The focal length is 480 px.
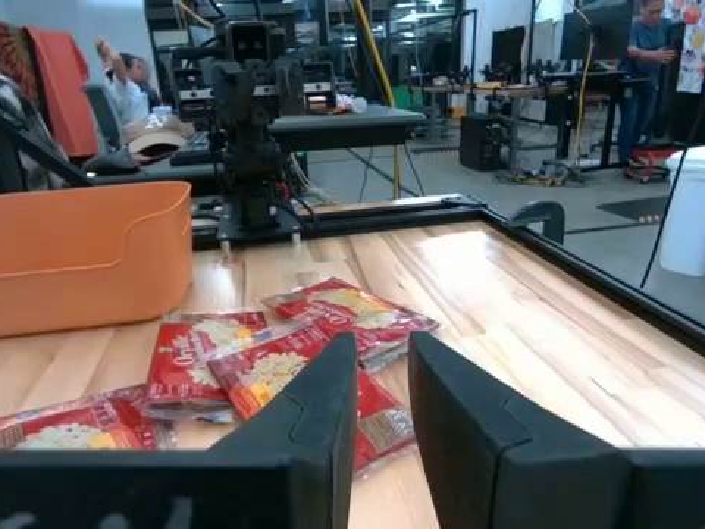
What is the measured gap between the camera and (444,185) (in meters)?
4.86

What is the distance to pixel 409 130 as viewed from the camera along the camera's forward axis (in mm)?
1084

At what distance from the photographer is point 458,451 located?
2.85 inches

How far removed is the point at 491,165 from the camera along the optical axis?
17.904ft

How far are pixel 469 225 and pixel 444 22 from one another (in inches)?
212.30

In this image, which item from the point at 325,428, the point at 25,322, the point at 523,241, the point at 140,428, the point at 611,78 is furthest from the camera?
the point at 611,78

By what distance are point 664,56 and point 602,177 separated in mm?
1201

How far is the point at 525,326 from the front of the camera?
473 millimetres

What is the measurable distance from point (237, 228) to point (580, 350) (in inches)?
20.14

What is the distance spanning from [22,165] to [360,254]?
488 mm

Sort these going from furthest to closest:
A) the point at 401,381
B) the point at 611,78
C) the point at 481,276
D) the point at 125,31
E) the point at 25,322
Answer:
the point at 125,31
the point at 611,78
the point at 481,276
the point at 25,322
the point at 401,381

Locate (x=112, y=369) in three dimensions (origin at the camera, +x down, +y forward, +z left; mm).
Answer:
(97, 430, 222)

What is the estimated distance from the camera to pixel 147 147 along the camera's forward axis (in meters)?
1.29

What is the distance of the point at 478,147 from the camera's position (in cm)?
542.3

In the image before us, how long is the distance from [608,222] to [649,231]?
0.28m

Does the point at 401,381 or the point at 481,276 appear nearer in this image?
the point at 401,381

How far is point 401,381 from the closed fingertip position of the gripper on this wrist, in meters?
0.30

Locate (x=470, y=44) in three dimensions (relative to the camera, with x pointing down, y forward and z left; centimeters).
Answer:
(-246.8, 535.3, -132.8)

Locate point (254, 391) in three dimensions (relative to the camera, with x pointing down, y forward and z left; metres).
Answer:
(0.098, 0.363, 0.075)

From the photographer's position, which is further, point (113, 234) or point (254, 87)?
point (113, 234)

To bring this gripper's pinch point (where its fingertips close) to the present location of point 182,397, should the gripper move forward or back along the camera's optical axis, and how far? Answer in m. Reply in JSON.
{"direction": "forward", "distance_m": 0.247}

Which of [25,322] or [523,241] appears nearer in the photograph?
[25,322]

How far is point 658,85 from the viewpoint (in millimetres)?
4480

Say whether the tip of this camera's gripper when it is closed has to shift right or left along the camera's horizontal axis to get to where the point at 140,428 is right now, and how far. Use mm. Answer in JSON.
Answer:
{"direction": "left", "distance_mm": 160}

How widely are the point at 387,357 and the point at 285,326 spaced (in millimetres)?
102

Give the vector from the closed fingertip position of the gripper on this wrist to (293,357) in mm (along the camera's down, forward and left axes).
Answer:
(60, 293, 59)

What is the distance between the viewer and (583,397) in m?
0.37
